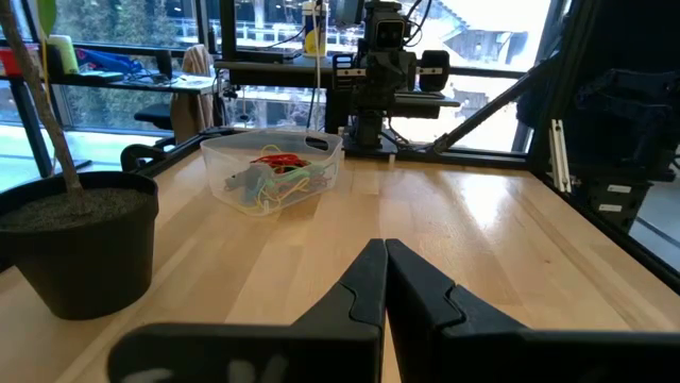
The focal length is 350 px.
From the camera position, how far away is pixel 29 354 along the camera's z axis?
0.258 meters

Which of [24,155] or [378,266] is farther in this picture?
[24,155]

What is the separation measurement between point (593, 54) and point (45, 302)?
3.266 ft

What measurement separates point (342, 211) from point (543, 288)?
0.885 feet

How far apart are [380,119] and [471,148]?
0.227 metres

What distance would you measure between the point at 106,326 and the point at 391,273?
306 mm

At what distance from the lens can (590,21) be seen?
23.80 inches

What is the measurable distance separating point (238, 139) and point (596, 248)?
611 millimetres

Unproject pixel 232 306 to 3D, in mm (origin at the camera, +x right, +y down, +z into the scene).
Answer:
(-102, 103, 317)

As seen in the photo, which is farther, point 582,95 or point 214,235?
point 582,95

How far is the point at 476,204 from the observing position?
55.8cm

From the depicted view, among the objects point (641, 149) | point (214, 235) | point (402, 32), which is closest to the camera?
point (214, 235)

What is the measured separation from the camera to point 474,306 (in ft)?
0.210

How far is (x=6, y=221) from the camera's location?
269mm

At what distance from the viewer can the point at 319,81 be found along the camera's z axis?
1.017m

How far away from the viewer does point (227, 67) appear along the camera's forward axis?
106.1cm

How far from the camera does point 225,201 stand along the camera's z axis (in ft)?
1.673

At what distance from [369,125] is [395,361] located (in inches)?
20.80

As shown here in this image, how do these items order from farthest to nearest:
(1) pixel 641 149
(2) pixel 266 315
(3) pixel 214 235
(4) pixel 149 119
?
(4) pixel 149 119, (1) pixel 641 149, (3) pixel 214 235, (2) pixel 266 315

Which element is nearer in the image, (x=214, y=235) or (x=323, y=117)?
(x=214, y=235)

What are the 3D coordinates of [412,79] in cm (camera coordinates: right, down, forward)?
(10.8, -18.0, 53.2)

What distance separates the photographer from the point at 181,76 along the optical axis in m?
2.218

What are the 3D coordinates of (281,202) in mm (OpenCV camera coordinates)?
(-90, 11, 497)
